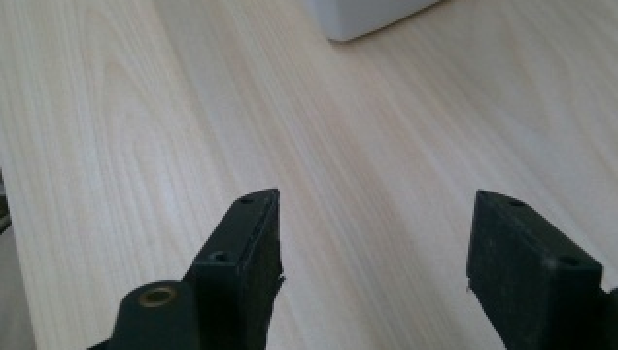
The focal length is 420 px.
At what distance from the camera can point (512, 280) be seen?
7.9 centimetres

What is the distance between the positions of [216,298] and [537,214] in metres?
0.064

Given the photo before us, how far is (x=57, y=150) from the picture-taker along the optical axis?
0.222 metres

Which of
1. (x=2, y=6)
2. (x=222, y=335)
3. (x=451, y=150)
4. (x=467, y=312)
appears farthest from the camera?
(x=2, y=6)

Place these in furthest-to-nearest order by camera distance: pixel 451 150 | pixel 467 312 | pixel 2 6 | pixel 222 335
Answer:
pixel 2 6
pixel 451 150
pixel 467 312
pixel 222 335

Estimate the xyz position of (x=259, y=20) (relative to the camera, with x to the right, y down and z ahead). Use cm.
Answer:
(-2.6, -8.2, 22.8)

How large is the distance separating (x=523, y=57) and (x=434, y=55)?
1.65 inches

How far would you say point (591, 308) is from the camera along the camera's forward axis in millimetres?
66

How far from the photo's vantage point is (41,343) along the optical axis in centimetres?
18.9

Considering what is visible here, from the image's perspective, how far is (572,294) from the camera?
66mm

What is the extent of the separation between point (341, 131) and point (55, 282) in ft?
0.486

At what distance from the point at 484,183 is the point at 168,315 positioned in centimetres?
15.2

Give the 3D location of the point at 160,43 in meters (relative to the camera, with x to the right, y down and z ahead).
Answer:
(-0.080, -0.070, 0.234)

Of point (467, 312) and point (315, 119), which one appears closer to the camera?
point (467, 312)

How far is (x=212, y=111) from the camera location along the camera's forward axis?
0.214m

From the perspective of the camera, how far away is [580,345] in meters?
0.068

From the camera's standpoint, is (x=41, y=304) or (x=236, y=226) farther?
(x=41, y=304)

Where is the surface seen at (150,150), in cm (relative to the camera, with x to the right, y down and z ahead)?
(-7.7, -1.2, 21.2)

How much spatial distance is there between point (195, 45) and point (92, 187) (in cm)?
8.9

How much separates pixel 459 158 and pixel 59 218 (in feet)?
0.624

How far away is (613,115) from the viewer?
0.181m

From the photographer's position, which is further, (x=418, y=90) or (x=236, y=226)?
(x=418, y=90)

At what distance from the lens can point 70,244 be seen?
20.3 centimetres
